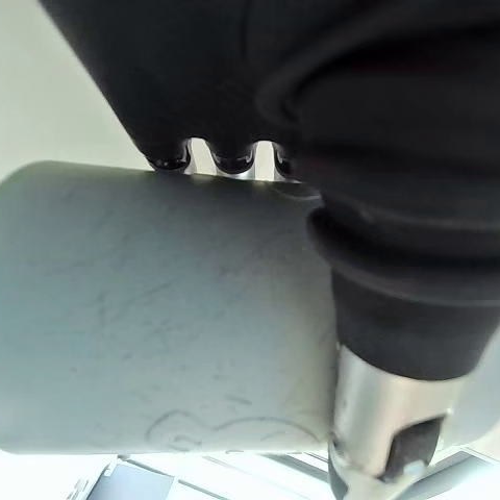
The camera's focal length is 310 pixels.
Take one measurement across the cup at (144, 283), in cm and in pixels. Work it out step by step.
Physical size ≈ 8.2 cm
Endpoints: (144, 171), (144, 452)
Size in the image = 452 - 171 = 281 px
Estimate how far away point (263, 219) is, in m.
0.09
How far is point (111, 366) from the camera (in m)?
0.08
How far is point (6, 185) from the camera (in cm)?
8.7
